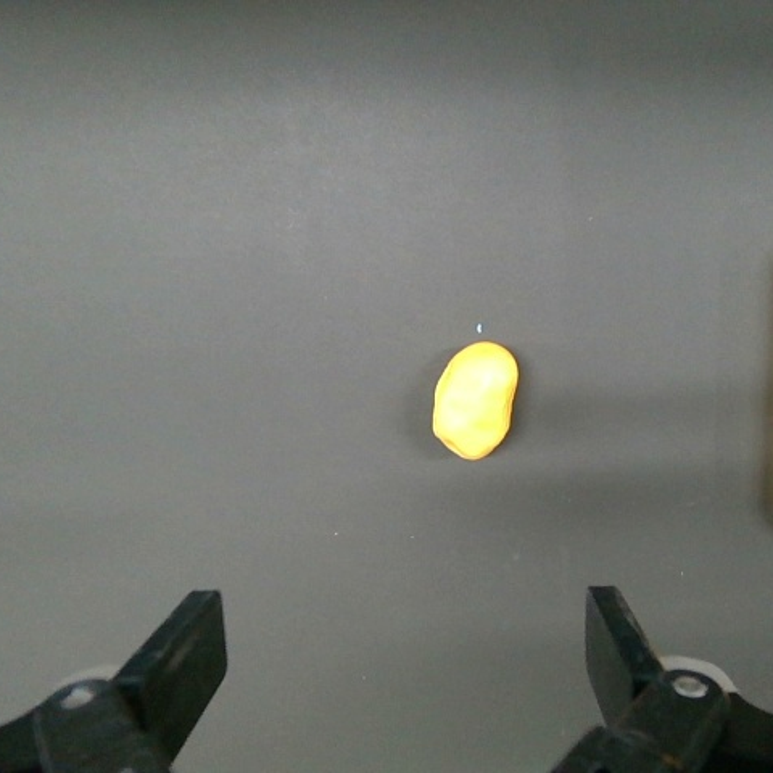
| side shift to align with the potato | right 3 cm |
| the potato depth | 48 cm |
